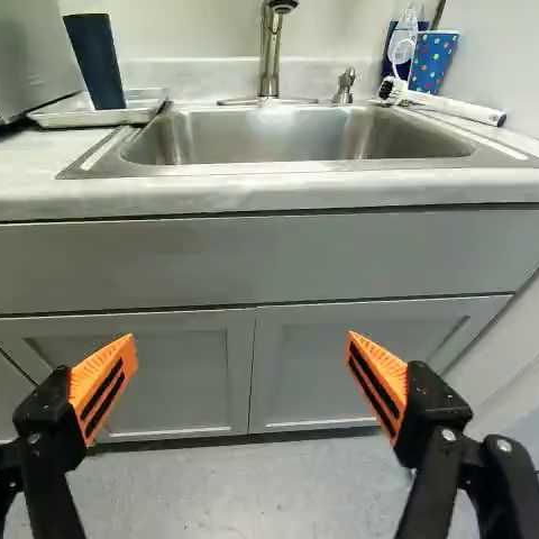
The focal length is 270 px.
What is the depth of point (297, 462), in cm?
83.9
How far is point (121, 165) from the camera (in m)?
0.349
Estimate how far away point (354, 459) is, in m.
0.843
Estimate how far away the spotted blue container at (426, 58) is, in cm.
59.4
